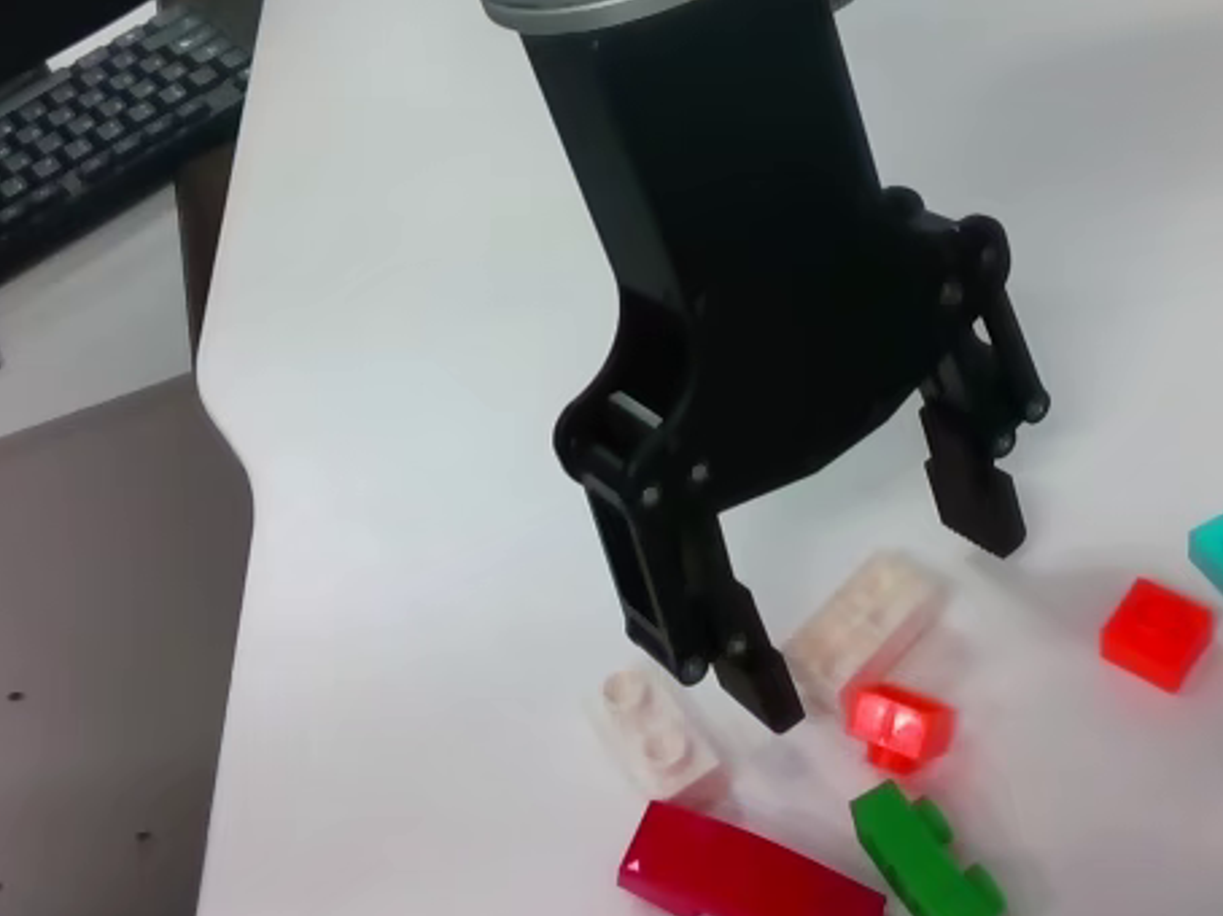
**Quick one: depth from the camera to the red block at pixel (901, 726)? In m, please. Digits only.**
0.311

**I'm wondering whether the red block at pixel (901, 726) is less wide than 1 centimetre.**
no

